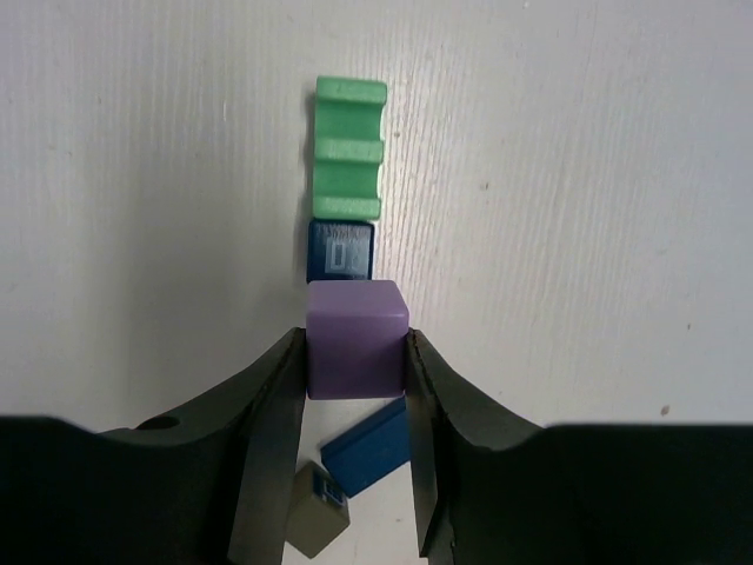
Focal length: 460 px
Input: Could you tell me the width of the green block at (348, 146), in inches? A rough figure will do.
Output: 1 in
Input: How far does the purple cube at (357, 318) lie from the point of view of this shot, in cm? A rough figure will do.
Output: 13 cm
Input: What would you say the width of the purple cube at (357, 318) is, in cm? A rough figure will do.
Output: 3 cm
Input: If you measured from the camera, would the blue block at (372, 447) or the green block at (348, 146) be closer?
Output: The green block
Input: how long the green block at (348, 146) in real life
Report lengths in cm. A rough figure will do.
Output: 6 cm
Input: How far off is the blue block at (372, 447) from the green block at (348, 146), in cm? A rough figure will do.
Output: 15 cm
